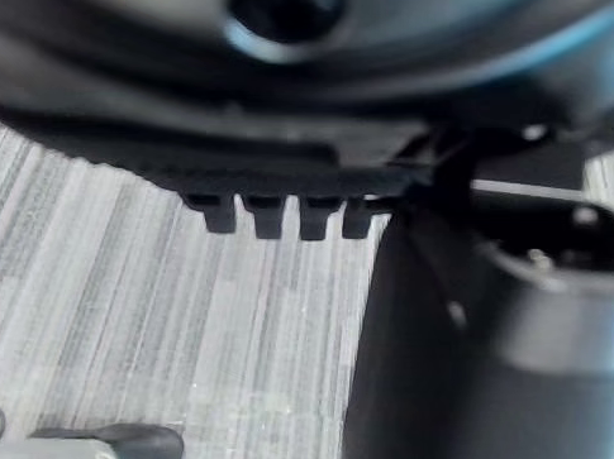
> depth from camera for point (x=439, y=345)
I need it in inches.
1.8 inches.
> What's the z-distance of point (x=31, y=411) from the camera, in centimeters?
48.3 centimeters.
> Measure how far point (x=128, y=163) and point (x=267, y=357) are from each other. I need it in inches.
22.3 inches.
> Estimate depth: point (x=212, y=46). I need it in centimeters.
4.3 centimeters.
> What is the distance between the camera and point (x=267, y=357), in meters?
0.586 meters.
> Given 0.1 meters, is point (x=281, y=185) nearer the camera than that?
Yes.
